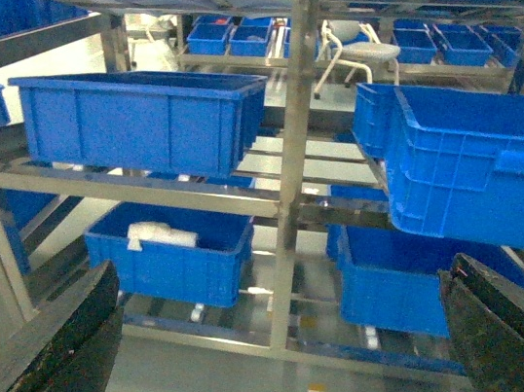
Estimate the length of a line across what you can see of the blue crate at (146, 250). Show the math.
True size ≈ 40.7 cm
Endpoints: (86, 243), (241, 262)
Size in pixels = √((241 − 86)² + (262 − 243)²) = 156 px
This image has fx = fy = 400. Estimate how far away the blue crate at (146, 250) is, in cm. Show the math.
Distance from the camera = focal length × true size ÷ size in pixels = 400 × 40.7 ÷ 156 = 104.4 cm
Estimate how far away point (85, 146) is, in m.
0.815
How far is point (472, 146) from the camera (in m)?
0.520
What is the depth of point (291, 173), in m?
0.699
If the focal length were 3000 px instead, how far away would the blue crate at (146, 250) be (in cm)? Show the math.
Distance from the camera = focal length × true size ÷ size in pixels = 3000 × 40.7 ÷ 156 = 782.7 cm
